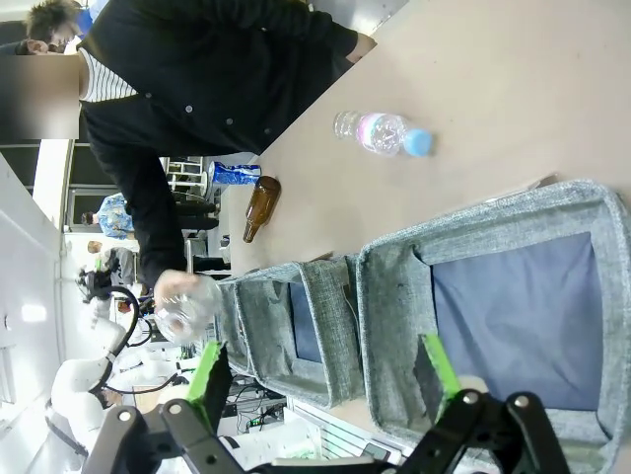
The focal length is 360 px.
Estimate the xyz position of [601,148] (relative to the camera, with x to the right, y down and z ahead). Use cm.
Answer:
(24.7, -8.1, 22.8)

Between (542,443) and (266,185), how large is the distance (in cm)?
75.2

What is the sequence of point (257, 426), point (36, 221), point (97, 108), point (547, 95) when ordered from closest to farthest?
point (547, 95)
point (97, 108)
point (257, 426)
point (36, 221)

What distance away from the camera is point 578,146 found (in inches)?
9.78

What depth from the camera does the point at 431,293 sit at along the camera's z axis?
1.322 feet

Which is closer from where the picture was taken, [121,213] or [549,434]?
[549,434]

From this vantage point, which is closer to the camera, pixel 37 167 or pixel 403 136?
pixel 403 136

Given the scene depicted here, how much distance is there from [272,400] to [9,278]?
10.699ft

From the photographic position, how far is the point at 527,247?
0.295m

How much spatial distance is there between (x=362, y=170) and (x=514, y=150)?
0.846 feet

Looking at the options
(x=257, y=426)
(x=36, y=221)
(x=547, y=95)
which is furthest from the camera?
(x=36, y=221)

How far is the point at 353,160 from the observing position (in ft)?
1.813

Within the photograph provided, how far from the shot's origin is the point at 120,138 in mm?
720

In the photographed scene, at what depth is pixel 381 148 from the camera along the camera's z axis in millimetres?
439

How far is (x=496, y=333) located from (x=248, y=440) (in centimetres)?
81.0

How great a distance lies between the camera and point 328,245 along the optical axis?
0.619 m

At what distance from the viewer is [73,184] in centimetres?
490.2

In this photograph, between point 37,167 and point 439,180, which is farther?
point 37,167

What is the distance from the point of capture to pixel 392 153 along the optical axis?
44.0cm

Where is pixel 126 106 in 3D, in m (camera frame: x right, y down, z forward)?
(-0.412, -0.297, 0.658)

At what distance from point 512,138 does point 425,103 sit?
0.455 ft

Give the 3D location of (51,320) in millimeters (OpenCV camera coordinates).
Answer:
(-3877, 1139, 4102)

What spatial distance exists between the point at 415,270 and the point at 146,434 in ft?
1.224
